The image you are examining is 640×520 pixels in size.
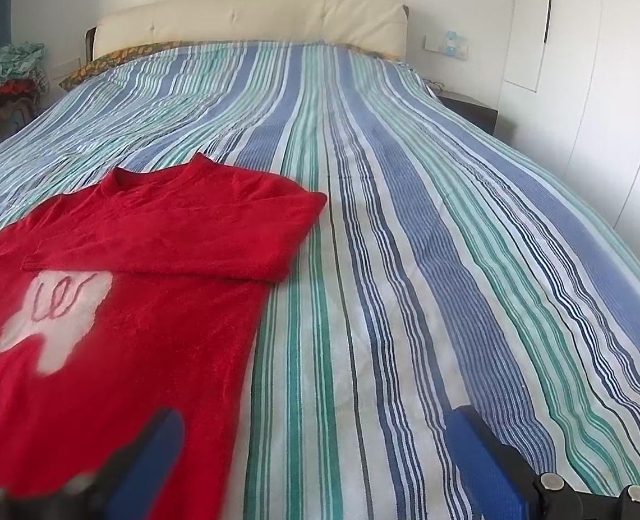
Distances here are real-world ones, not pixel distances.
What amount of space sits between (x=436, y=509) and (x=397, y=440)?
1.85 inches

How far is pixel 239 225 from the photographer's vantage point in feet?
1.068

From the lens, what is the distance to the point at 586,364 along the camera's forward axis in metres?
0.207

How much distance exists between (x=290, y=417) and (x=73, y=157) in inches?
28.65

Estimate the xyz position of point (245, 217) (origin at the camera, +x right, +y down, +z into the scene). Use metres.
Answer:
(-0.073, -0.043, 0.337)

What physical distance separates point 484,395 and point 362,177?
0.331m

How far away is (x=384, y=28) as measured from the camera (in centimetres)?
141.7

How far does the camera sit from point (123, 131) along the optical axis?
0.768m

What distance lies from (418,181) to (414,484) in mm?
386

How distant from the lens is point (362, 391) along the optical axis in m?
0.200

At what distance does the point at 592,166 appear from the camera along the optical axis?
40.65 inches

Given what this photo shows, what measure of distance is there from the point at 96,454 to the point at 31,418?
6.1cm

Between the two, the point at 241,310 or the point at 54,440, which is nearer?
the point at 54,440

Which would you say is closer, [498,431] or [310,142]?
[498,431]

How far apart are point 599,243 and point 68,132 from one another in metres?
1.386

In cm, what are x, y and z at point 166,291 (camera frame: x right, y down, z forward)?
(-11.9, 2.2, 25.0)

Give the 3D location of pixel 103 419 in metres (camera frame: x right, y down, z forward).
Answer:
(-0.127, 0.088, 0.157)

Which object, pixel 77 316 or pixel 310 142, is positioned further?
pixel 310 142

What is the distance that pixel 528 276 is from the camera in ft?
0.972

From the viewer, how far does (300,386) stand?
0.201 meters

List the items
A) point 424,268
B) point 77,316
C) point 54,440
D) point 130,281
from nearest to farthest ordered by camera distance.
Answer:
point 54,440 < point 77,316 < point 130,281 < point 424,268

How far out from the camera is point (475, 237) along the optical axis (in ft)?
1.138

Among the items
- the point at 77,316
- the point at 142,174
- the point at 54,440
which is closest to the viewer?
the point at 54,440
